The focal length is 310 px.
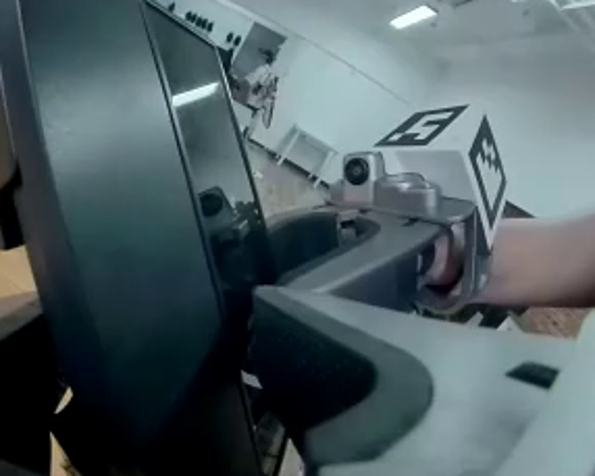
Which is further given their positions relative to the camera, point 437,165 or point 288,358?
point 437,165

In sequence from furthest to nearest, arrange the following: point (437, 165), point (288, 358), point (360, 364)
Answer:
point (437, 165) > point (288, 358) > point (360, 364)

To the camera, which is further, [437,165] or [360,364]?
[437,165]

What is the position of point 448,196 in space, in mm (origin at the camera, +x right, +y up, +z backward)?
(90, 21, -197)

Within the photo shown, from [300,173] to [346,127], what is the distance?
1.110 m

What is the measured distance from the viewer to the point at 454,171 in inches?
7.41

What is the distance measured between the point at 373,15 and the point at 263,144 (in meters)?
2.959

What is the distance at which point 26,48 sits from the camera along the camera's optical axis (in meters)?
0.048

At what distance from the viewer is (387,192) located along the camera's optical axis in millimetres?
207

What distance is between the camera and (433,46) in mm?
4986

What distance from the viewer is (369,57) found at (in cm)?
504.8

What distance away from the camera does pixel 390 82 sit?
206.82 inches

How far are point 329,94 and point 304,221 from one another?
5.554 m

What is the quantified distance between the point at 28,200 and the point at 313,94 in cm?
565.8

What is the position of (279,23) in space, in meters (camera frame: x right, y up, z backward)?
(-0.047, 3.529, -4.635)

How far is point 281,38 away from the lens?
4960 millimetres

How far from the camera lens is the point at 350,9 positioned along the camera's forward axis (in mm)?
4667

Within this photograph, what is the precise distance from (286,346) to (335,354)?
2.3 centimetres

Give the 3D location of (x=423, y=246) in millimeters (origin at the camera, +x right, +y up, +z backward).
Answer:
(62, -6, -168)

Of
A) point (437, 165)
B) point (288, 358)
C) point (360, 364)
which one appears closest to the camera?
point (360, 364)

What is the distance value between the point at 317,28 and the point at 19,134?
19.122 feet

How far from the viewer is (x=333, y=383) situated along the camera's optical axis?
0.304 feet
